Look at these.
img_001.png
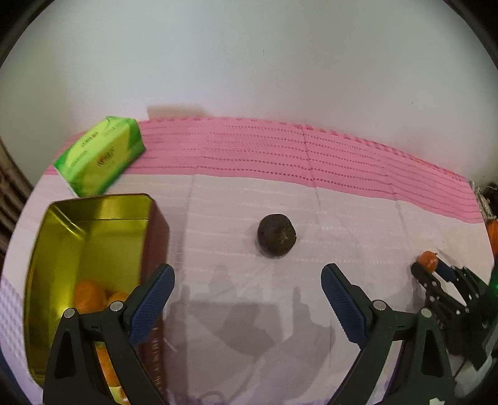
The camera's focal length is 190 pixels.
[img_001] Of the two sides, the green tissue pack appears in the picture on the left.
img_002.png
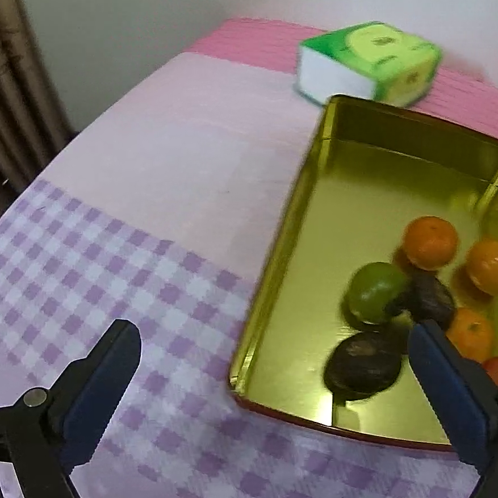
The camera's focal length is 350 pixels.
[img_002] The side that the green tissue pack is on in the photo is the right.
